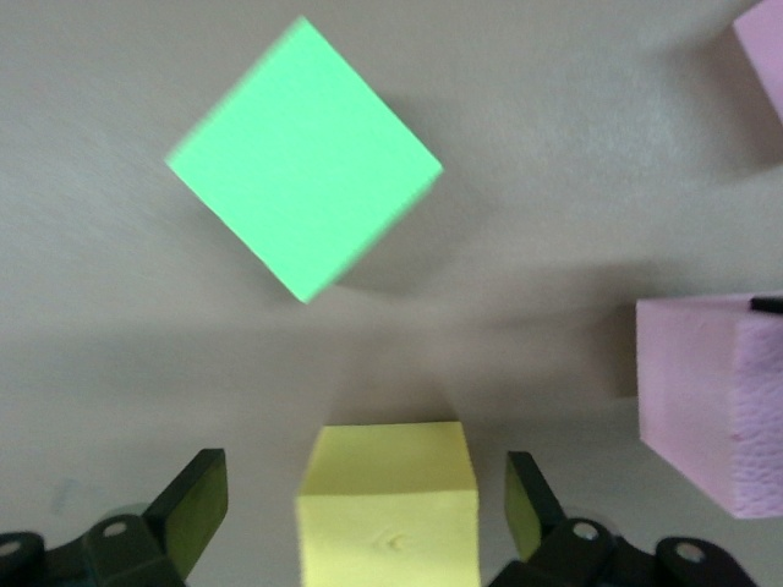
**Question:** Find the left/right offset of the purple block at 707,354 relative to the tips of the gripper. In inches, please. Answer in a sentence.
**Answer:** Lining my fingers up with the purple block at 707,354 takes a sideways move of 4.2 in to the right.

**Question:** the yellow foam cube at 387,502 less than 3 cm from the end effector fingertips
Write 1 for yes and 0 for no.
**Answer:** 1

